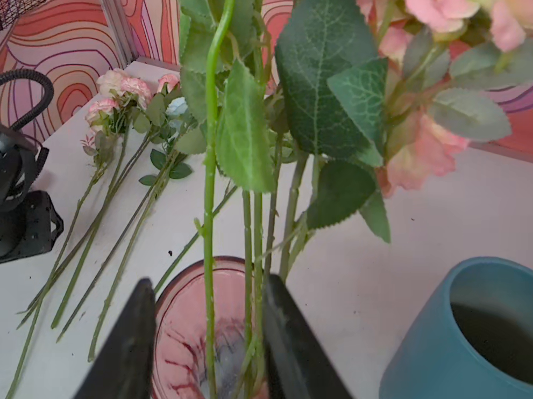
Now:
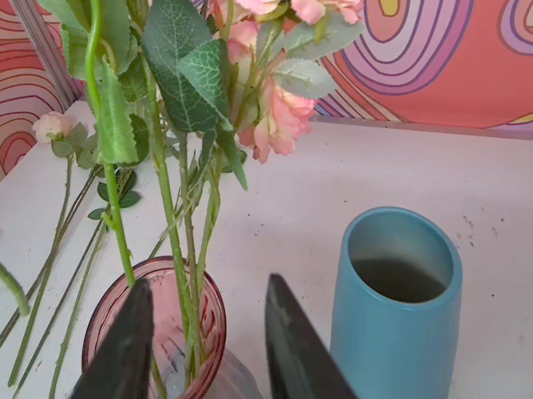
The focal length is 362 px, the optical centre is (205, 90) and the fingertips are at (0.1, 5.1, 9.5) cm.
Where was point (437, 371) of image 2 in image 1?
out of view
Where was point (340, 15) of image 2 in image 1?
out of view
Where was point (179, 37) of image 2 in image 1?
[330, 45]
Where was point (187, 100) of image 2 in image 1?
[322, 119]
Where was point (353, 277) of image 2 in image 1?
[449, 321]
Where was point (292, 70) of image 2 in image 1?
[455, 101]
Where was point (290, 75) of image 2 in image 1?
[450, 107]
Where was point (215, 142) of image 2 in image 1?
[341, 171]
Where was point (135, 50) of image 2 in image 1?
[254, 44]
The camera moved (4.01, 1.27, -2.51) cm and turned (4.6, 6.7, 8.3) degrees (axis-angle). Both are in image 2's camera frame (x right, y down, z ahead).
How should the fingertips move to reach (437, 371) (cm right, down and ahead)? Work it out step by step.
In image 1: out of view, so can't triangulate
Estimated depth ≈ 25.1 cm
Right of the camera ≈ 16.2 cm
Down from the camera ≈ 18.3 cm
Offset = (right, down, depth) − fingertips = (16.2, 18.3, 25.1) − (0.1, 5.1, 9.5) = (16.1, 13.2, 15.6) cm
Would closing now pinch that exact spot? no
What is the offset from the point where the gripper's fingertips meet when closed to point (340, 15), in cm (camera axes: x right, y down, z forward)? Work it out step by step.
In image 1: out of view, so can't triangulate
Estimated depth ≈ 17.2 cm
Right of the camera ≈ 6.4 cm
Down from the camera ≈ -3.3 cm
Offset = (right, down, depth) − fingertips = (6.4, -3.3, 17.2) − (0.1, 5.1, 9.5) = (6.3, -8.4, 7.7) cm
Would closing now pinch that exact spot? no
